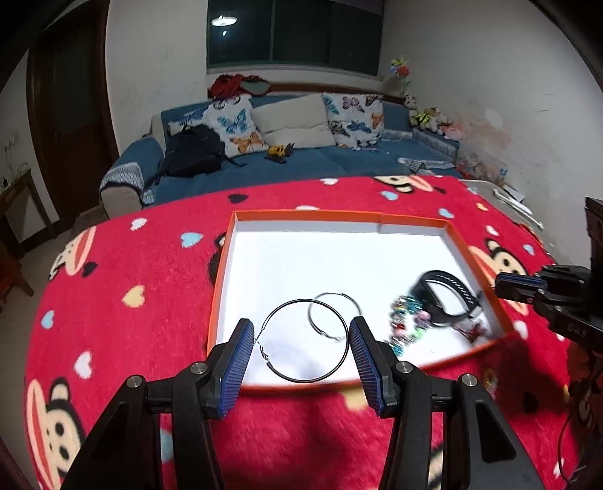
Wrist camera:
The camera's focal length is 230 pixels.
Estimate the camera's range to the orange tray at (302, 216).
10.7 inches
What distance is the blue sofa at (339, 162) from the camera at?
52.9 inches
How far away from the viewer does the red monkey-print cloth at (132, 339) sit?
6.8 inches
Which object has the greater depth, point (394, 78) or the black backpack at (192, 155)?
point (394, 78)
